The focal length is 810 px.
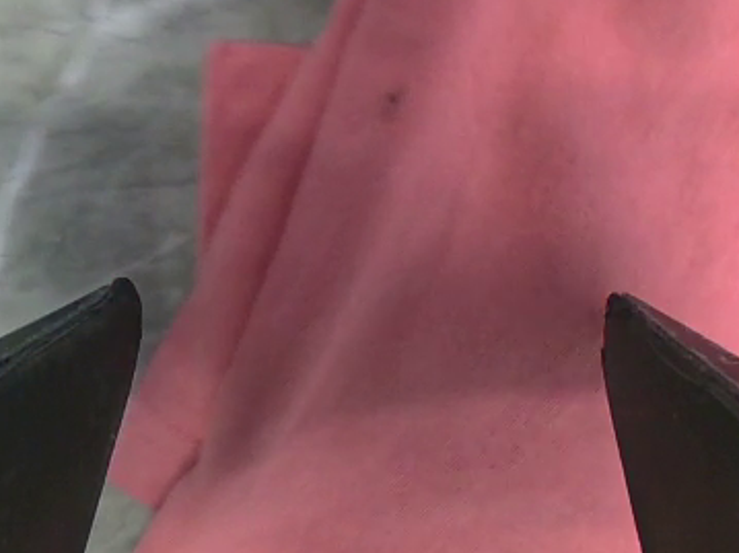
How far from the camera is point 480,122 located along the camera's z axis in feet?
0.471

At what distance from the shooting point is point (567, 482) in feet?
0.584

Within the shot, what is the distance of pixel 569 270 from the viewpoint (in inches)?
6.27

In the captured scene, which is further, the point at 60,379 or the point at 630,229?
the point at 630,229

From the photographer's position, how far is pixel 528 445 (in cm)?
17.2

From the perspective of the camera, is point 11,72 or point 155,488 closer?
point 11,72

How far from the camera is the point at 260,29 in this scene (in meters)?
0.148

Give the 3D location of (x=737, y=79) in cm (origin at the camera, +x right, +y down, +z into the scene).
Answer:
(7.2, -3.9, 15.2)

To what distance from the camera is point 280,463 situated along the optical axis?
160 mm

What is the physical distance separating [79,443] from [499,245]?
0.266 ft

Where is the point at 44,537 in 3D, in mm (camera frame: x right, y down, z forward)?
(-45, 36, 116)

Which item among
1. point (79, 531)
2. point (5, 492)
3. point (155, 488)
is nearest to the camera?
point (5, 492)

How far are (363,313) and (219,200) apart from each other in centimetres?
3.6

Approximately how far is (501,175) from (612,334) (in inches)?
1.37

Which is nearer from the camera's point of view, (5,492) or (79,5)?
(5,492)

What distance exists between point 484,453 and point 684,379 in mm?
72

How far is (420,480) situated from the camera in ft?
0.559

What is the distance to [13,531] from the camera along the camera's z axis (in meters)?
0.107

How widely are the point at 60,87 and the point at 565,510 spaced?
5.34 inches

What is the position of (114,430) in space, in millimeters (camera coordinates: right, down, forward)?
(-43, 26, 142)

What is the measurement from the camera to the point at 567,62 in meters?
0.144

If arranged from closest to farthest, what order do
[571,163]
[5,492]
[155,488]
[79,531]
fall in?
[5,492], [79,531], [571,163], [155,488]

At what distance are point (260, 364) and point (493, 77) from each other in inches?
2.74
